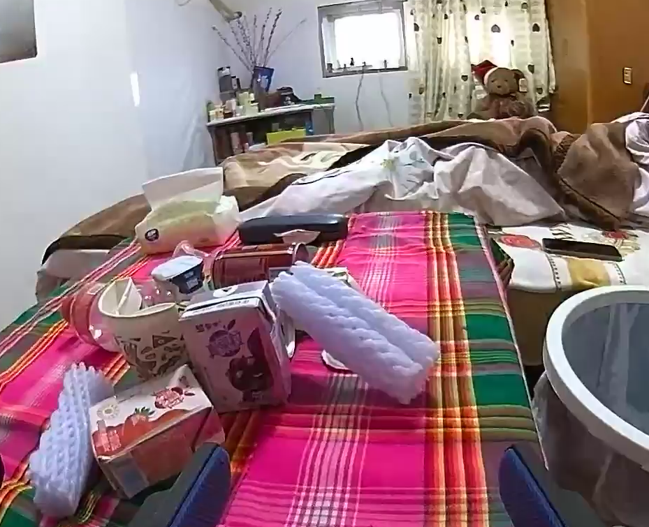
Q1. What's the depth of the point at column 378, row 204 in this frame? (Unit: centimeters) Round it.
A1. Approximately 84 centimeters

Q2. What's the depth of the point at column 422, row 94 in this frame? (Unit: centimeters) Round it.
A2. Approximately 257 centimeters

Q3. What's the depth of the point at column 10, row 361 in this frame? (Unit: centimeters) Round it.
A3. Approximately 36 centimeters

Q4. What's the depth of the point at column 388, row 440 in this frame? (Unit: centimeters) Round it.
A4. Approximately 22 centimeters

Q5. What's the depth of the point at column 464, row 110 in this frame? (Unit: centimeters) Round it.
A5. Approximately 255 centimeters

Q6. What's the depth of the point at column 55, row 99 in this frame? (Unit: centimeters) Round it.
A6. Approximately 145 centimeters

